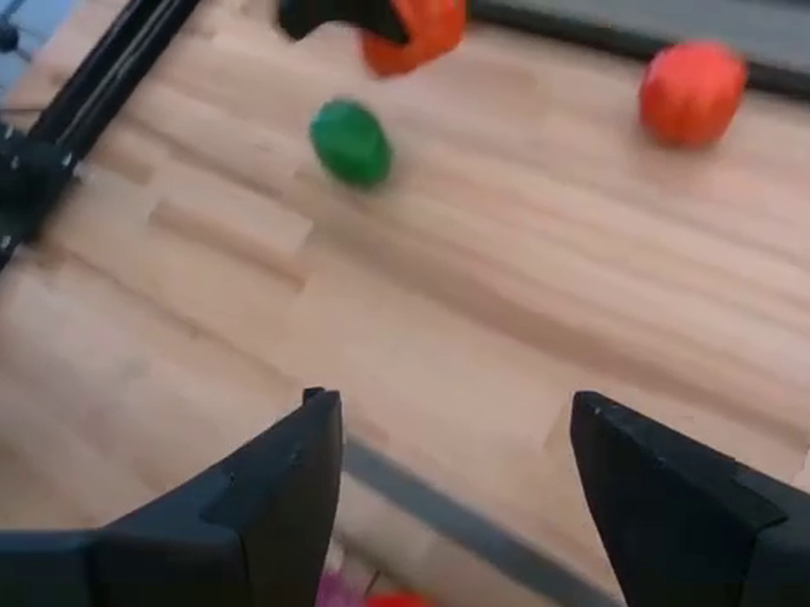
Input: The red pepper at [406, 58] sits on which side of the fingers, left or right? Tell me briefly.
Output: It's left for the red pepper at [406, 58].
Input: the depth at the red pepper at [406, 58]? Tell me briefly.
Output: About 406 mm.
Input: For the gripper to line up with the red pepper at [406, 58], what vertical move in the end effector's frame is needed? Tell me briefly.
Output: About 89 mm up.
